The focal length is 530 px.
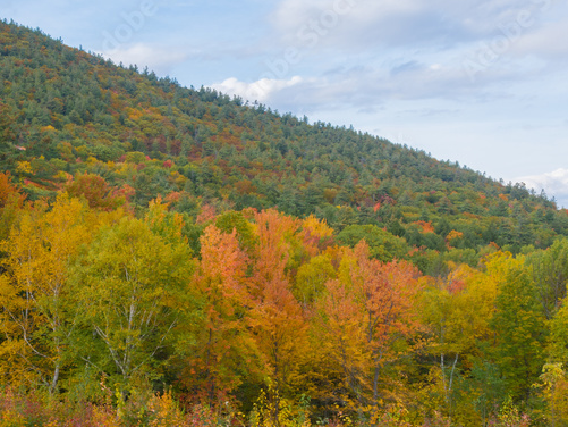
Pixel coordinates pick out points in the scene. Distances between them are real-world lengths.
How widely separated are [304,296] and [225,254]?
34.3 ft

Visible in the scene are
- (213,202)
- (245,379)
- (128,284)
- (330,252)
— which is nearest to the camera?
(128,284)

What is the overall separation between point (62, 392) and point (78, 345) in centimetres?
260

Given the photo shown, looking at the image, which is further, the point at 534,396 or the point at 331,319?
the point at 534,396

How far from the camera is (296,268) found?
3778cm

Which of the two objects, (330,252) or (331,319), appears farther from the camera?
(330,252)

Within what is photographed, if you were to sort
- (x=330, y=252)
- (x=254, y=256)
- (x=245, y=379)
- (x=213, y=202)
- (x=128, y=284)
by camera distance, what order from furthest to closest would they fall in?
1. (x=213, y=202)
2. (x=330, y=252)
3. (x=254, y=256)
4. (x=245, y=379)
5. (x=128, y=284)

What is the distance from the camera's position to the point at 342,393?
1230 inches

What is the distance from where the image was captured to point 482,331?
36.9m

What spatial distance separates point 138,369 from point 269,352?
756cm

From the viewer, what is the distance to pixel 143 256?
21291 mm

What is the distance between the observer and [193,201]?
182 feet

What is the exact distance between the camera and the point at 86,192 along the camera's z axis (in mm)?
41578

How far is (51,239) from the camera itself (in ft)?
74.9

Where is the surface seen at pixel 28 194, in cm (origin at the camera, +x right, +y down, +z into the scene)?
(-1881, -136, 3736)

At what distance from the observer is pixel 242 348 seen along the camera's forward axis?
23.9 m

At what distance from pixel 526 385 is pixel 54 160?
50.8 meters

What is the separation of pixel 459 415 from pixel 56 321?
67.2 feet

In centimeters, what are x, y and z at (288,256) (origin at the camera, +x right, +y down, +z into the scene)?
(15, 265, 3290)

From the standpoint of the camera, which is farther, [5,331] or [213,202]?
[213,202]

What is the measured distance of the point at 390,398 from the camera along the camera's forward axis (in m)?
28.8

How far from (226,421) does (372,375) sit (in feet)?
73.3

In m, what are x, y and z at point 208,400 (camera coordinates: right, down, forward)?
(-3.24, 7.86, 21.96)
